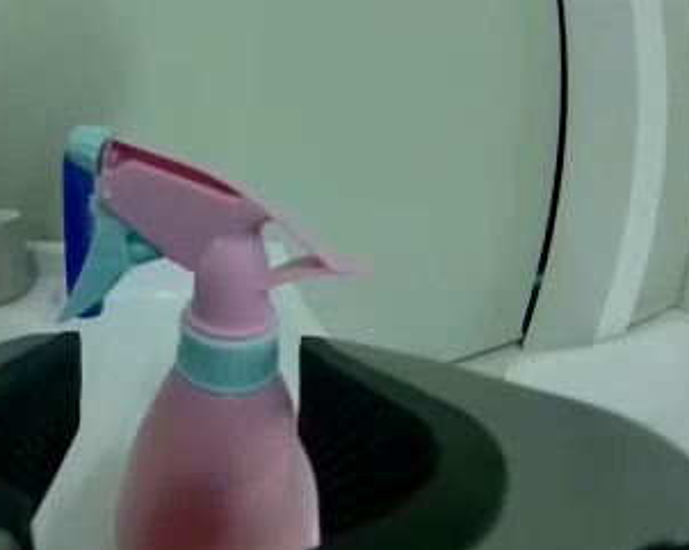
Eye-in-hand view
Checking point (295,306) against point (375,103), the one with less depth is point (295,306).
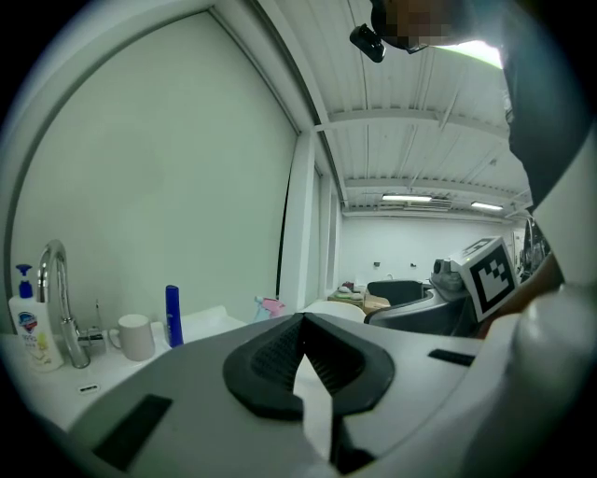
Checking point (189,276) against the spray bottle at (270,307), the one with less depth is the spray bottle at (270,307).
